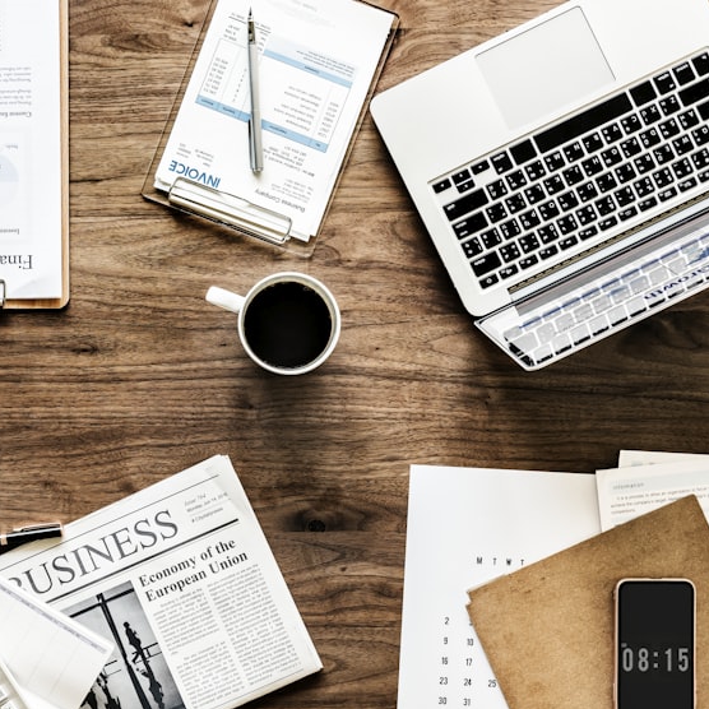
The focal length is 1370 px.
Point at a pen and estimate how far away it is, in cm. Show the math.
Location: (254, 97)
Edges: (250, 9), (256, 172)
Apparent size = √((256 - 250)² + (172 - 9)²) = 163 px
Physical size ≈ 14.6 cm
Distance = focal length × physical size / apparent size = 1370 × 14.6 / 163 = 122.7 cm
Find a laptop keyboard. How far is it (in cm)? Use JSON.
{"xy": [596, 172], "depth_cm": 119.0}
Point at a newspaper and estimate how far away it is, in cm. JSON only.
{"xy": [162, 613], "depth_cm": 124.8}
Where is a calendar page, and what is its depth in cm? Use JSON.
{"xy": [444, 634], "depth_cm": 124.1}
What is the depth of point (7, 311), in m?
1.247
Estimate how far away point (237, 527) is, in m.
1.244
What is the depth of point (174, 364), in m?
1.244
